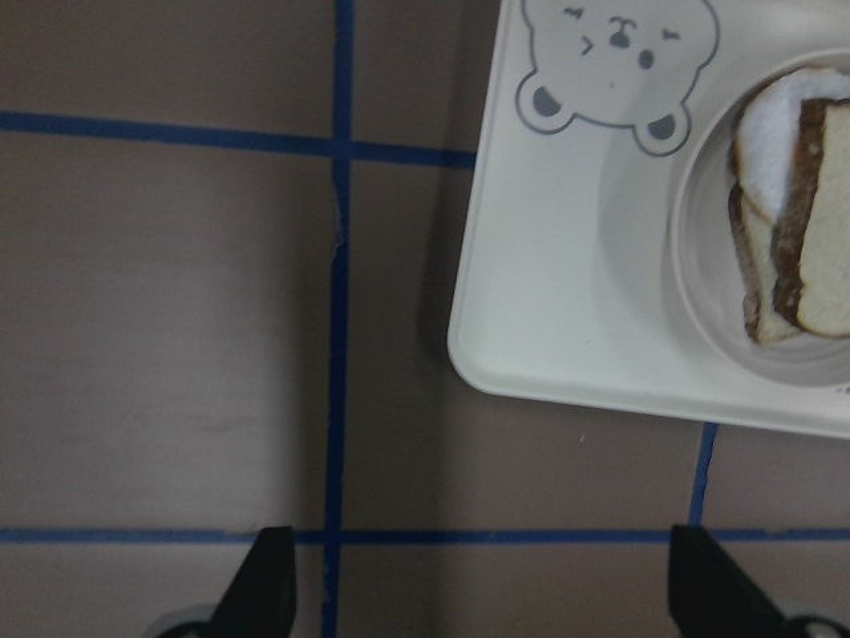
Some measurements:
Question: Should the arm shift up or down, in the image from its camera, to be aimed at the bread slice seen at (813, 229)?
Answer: Up

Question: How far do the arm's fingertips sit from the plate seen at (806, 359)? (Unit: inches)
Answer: 12.9 in

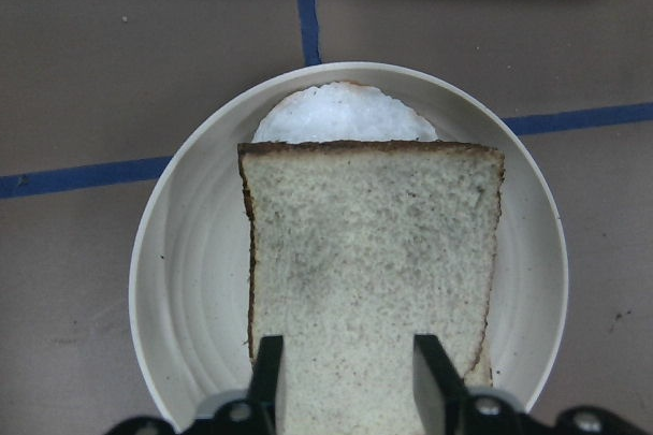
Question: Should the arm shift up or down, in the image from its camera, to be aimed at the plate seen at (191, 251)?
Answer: Up

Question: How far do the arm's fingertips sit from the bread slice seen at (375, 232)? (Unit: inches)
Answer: 2.2 in

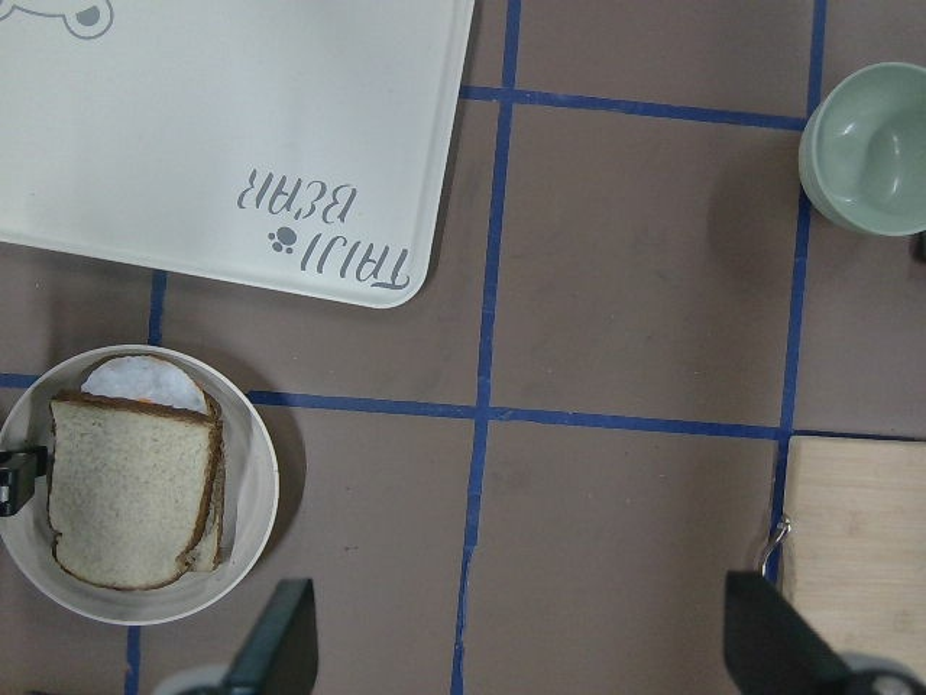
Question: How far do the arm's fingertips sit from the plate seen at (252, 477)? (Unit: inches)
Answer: 15.1 in

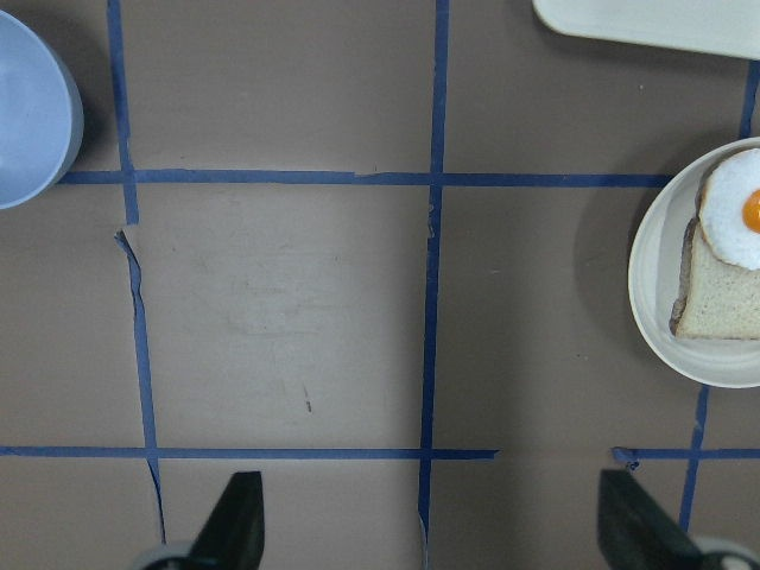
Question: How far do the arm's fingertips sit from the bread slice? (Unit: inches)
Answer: 15.0 in

